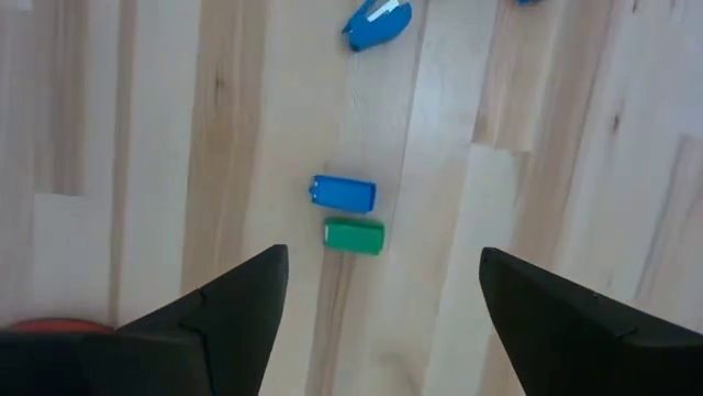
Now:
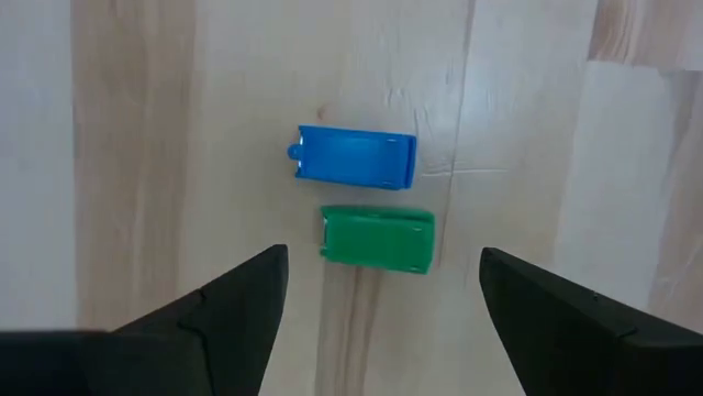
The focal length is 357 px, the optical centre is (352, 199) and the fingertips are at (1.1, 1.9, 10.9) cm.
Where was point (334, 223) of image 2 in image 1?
[331, 229]
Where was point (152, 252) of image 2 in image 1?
[225, 242]
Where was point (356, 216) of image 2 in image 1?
[343, 225]
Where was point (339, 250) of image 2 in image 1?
[333, 242]
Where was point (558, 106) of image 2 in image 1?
[455, 167]
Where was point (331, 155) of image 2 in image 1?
[332, 193]
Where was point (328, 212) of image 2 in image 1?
[328, 222]
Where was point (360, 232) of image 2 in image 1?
[345, 233]
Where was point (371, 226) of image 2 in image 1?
[351, 231]
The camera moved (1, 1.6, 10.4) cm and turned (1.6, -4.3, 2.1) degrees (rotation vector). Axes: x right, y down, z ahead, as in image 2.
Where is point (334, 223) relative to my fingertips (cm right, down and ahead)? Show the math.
Match in image 1: (331, 229)
Lens distortion: small, but the shift is too small to rely on once the turn is undone
Depth ~ 11.5 cm
Right of the camera = (x - centre x) * depth / focal length = (334 - 352) * 11.5 / 357 = -0.6 cm
Down from the camera = (y - centre y) * depth / focal length = (223 - 199) * 11.5 / 357 = 0.8 cm
Offset = (right, down, depth) - fingertips = (-0.6, 0.8, 11.5) - (1.1, 1.9, 10.9) = (-1.7, -1.1, 0.6) cm
Is that point where the fingertips would close? maybe
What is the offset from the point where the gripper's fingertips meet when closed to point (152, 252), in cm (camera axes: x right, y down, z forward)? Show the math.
Match in image 1: (225, 242)
Lens distortion: small
Without the rotation = (225, 242) rotated by (-1.6, 4.3, -2.1) degrees = (256, 255)
Shift in x = 256 - 152 = 104 px
Pixels from centre = 256 - 352 = -96 px
Depth = (focal length * move right - pixels from centre * move ahead) / shift = (357 * 1 - (-96) * 10.4) / 104 = (357 - (-998.4)) / 104 = 1355.4 / 104 = 13.0 cm
Right of the camera = (x - centre x) * depth / focal length = (152 - 352) * 13.0 / 357 = -7.3 cm
Down from the camera = (y - centre y) * depth / focal length = (252 - 199) * 13.0 / 357 = 1.9 cm
Offset = (right, down, depth) - fingertips = (-7.3, 1.9, 13.0) - (1.1, 1.9, 10.9) = (-8.4, 0.0, 2.1) cm
Is that point where the fingertips would close? no
